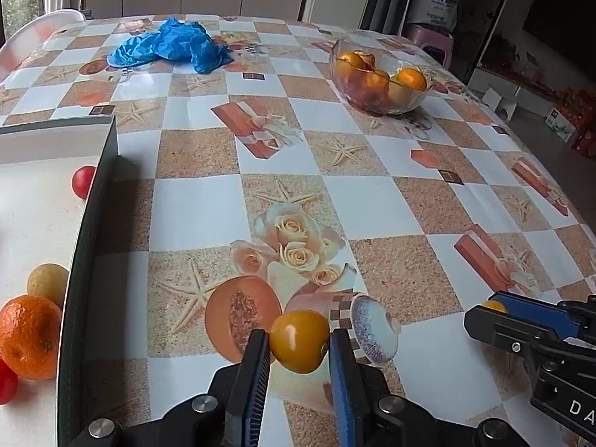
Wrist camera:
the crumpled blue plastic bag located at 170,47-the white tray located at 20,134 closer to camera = The white tray
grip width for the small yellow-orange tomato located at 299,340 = 2.0 centimetres
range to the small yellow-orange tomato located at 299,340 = 11.0 centimetres
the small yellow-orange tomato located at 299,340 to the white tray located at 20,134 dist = 25.9 centimetres
